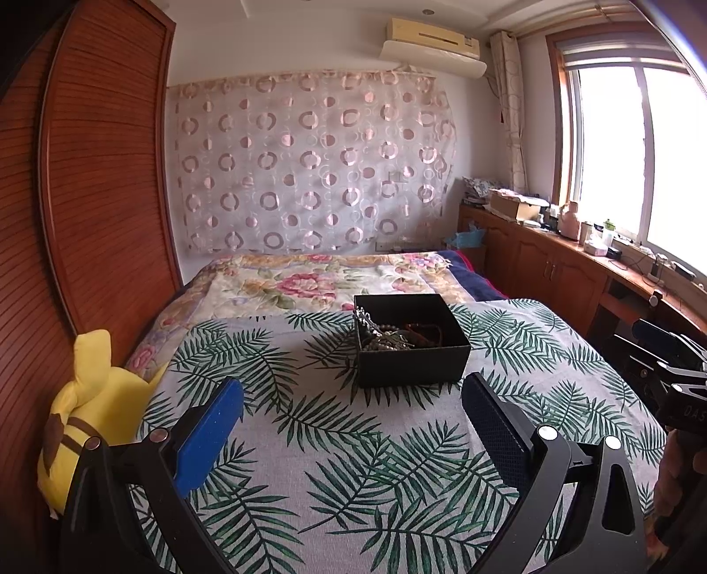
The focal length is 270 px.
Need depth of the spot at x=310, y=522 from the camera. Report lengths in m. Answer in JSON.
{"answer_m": 0.164}
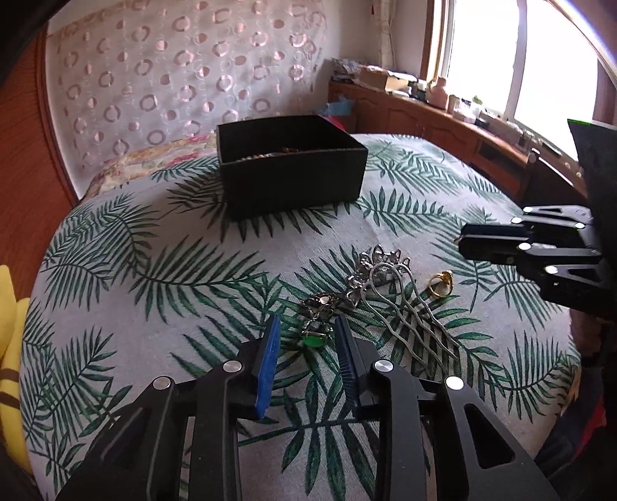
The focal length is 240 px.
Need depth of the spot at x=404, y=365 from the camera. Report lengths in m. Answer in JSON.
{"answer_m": 0.123}
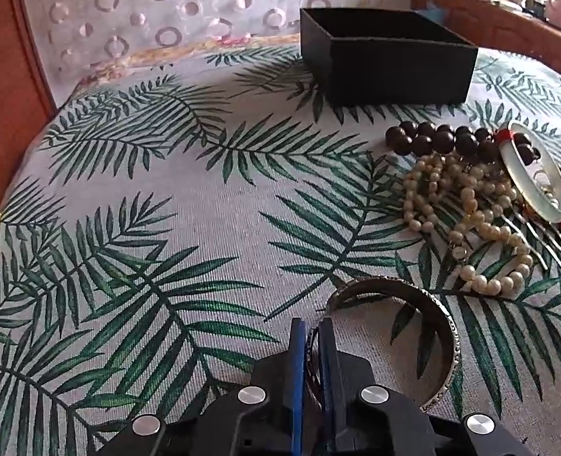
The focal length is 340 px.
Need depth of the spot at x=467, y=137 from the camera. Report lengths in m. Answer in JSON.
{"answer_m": 0.167}
